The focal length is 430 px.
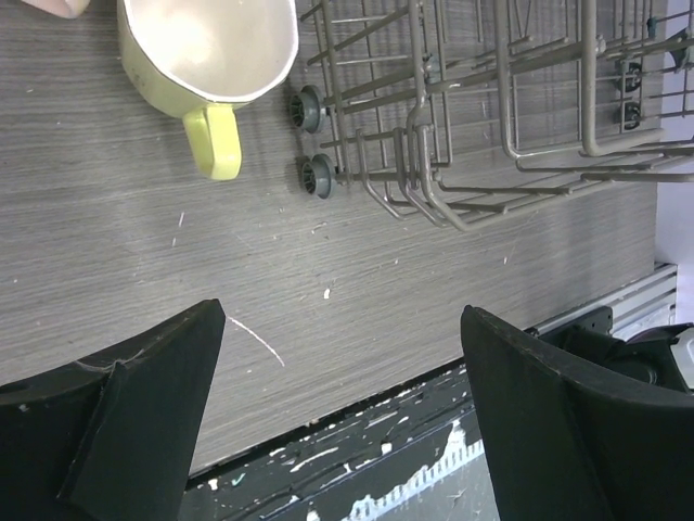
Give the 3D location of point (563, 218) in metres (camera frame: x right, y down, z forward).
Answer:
(0.277, -0.056, 0.539)

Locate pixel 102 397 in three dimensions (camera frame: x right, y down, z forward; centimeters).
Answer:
(-4.4, 2.5, 7.6)

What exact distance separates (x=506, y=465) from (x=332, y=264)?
11.09 inches

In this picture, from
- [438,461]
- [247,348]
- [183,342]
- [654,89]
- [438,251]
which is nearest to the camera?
[183,342]

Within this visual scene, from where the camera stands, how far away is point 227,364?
34.3cm

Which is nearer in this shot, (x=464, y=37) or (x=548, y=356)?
(x=548, y=356)

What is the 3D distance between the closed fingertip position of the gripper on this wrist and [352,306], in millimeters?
249

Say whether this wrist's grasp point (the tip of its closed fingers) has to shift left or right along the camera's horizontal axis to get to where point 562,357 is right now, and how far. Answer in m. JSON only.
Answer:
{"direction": "right", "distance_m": 0.051}

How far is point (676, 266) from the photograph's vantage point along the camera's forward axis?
71.7cm

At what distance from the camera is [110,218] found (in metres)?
0.29

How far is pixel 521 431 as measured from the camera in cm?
9.9

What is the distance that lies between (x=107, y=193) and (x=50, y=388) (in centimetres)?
24.9

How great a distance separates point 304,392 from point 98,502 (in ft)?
1.03

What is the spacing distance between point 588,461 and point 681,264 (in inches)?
32.51

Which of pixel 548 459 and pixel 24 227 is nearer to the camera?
pixel 548 459

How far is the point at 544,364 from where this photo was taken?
0.298 ft

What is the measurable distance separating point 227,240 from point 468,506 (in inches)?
17.41

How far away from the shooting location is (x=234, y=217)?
1.083 ft

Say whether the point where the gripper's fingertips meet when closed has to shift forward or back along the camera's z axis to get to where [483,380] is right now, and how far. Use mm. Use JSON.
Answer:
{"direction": "back", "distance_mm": 24}

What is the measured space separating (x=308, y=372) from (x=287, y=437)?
2.42 inches

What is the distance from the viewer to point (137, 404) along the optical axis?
8.9 centimetres

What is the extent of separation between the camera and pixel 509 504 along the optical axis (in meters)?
0.11

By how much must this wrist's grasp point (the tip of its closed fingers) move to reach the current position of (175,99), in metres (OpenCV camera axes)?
(-0.088, -0.103, 0.073)

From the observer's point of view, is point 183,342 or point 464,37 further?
point 464,37

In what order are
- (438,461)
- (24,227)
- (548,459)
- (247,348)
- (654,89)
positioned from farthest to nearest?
(654,89)
(438,461)
(247,348)
(24,227)
(548,459)

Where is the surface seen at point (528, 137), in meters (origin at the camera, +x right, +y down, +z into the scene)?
(0.209, -0.144, 0.486)

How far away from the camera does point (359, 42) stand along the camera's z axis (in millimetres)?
362
